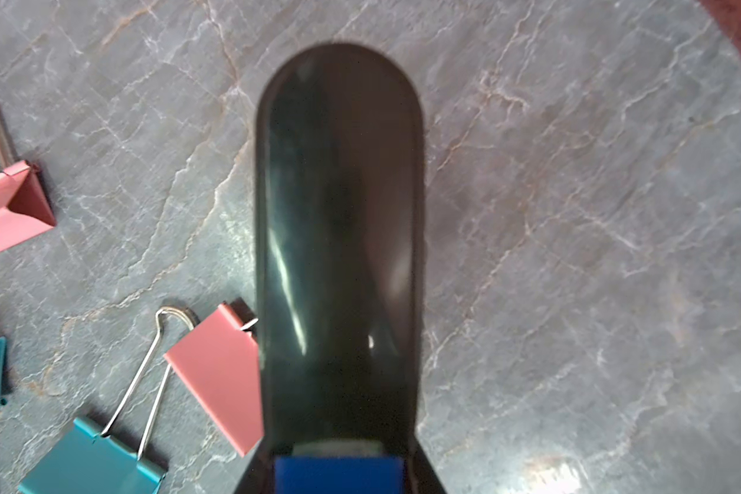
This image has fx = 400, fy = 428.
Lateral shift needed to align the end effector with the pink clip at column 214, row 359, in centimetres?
5.2 centimetres left
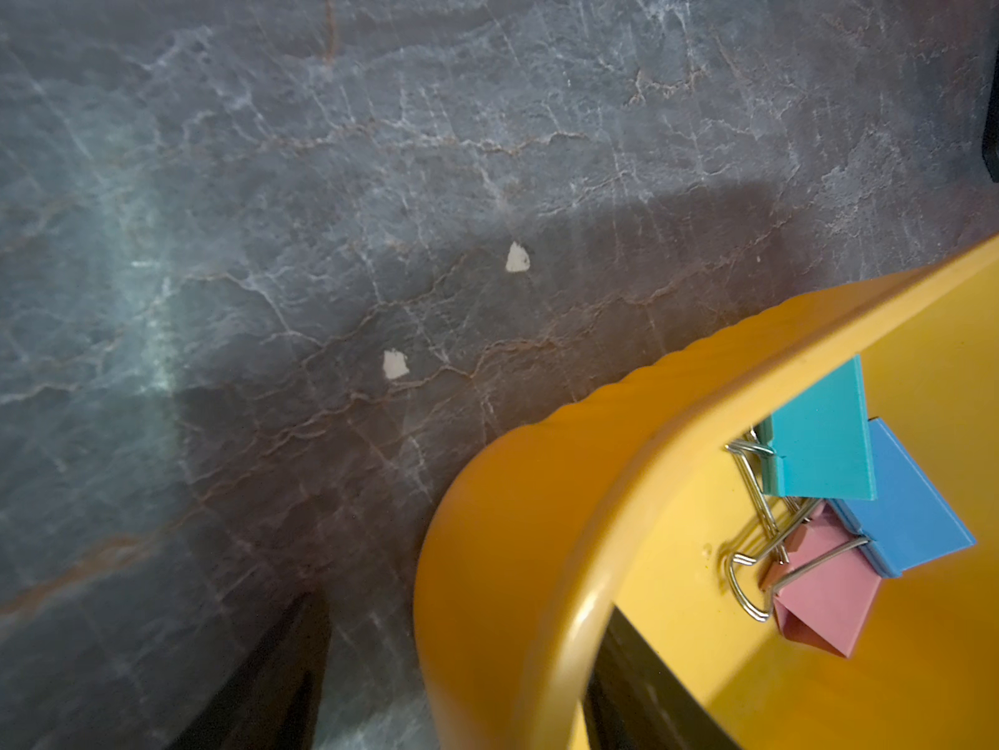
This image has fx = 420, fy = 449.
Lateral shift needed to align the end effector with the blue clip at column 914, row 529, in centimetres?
18.9 centimetres right
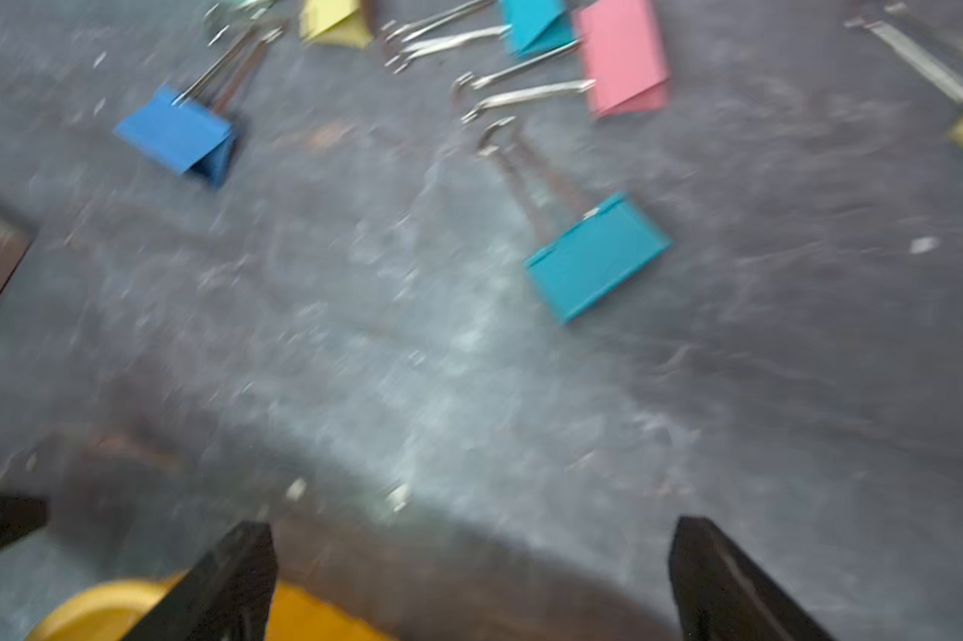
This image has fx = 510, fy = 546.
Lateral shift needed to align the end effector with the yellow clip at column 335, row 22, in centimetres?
6.8 centimetres left
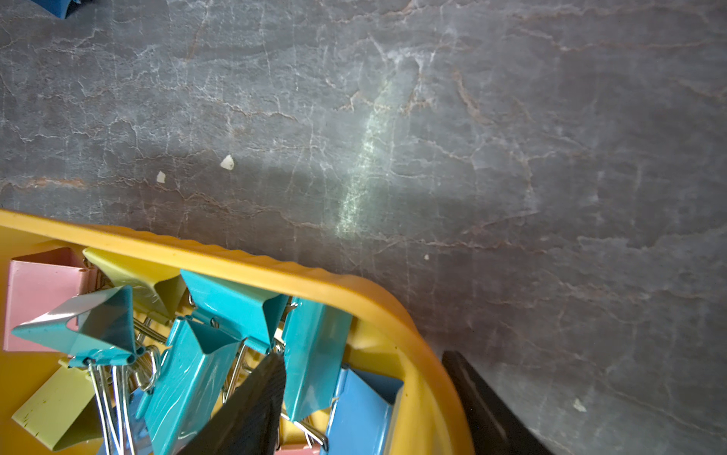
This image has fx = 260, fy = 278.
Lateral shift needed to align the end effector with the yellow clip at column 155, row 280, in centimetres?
10.6 centimetres left
